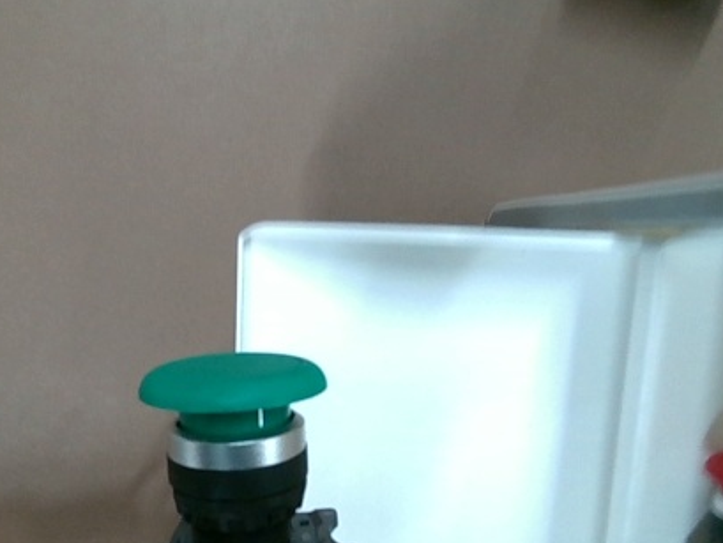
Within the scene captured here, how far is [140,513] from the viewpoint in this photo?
37.4cm

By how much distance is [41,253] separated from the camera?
0.355 meters

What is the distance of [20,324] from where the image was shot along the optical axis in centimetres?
35.6

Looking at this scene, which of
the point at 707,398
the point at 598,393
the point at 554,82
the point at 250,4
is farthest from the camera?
the point at 554,82

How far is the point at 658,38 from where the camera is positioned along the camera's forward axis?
391 mm

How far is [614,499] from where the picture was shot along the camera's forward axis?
329mm

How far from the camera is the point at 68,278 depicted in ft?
1.175

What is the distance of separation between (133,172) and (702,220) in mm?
266

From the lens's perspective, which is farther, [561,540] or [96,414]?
[96,414]

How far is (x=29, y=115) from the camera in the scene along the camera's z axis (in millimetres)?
348

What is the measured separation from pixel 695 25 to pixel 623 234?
0.502 ft

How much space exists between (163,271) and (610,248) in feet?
0.731

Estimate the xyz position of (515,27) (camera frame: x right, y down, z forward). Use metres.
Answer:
(0.079, -0.127, 0.380)

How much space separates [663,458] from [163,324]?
0.843ft

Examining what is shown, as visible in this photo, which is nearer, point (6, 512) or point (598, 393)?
point (598, 393)

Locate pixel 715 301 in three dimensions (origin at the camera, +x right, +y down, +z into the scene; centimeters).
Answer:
(14.8, 1.3, 30.3)

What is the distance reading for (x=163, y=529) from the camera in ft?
1.237

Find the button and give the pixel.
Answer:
(234,386)
